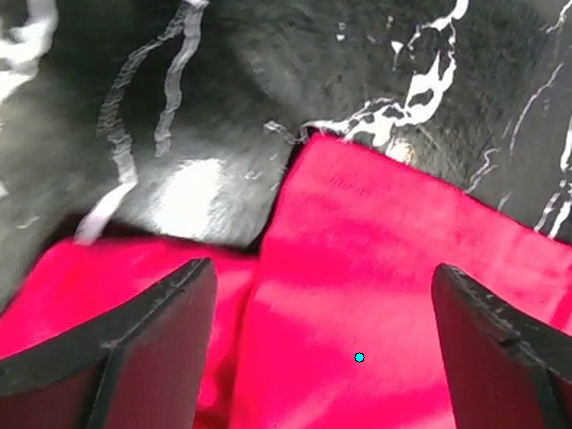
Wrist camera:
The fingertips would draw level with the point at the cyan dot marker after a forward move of 2.3 centimetres.
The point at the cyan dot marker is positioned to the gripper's right.
